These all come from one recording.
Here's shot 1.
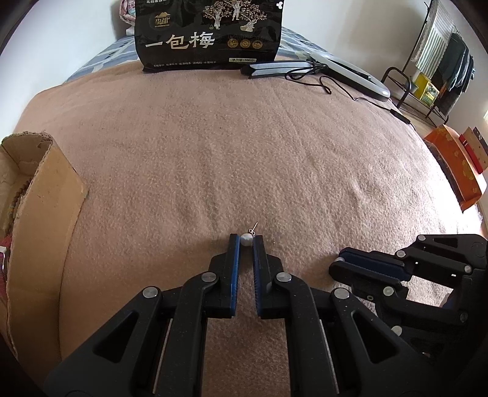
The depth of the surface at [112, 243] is 4 inches.
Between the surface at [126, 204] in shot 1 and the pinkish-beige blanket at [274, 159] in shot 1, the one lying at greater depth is the pinkish-beige blanket at [274, 159] in shot 1.
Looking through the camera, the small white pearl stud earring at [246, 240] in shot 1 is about 5 inches away.
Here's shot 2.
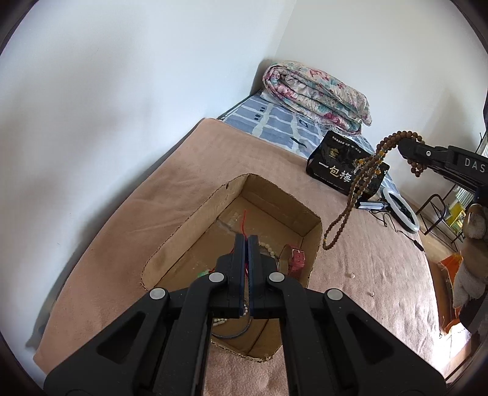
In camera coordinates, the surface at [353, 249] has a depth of 14 inches.
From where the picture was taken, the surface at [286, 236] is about 13 inches away.
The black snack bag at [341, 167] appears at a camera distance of 19 inches.
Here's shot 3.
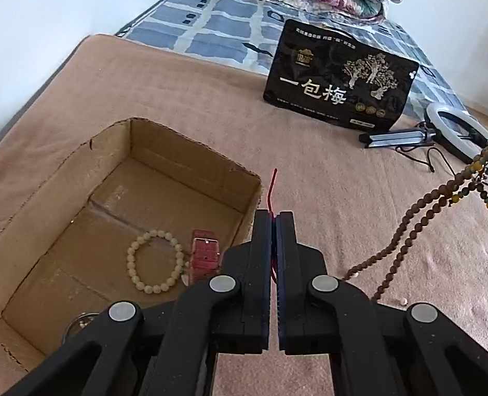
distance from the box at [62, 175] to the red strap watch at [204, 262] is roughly 6 inches
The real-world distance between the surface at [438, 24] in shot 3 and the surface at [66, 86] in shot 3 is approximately 67 inches.
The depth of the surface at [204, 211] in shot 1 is 5 inches.
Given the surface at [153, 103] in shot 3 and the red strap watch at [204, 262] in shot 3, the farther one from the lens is the surface at [153, 103] in shot 3.
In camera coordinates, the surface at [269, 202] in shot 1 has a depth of 6 inches.
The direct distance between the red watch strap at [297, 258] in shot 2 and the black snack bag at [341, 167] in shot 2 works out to 14 inches.
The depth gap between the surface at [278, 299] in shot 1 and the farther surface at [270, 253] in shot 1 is 2 inches.
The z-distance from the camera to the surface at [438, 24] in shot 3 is 49 inches.
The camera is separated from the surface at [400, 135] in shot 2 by 5 inches.
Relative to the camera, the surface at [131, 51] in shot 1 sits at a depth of 14 inches.
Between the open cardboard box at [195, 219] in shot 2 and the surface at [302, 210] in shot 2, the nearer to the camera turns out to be the open cardboard box at [195, 219] in shot 2.
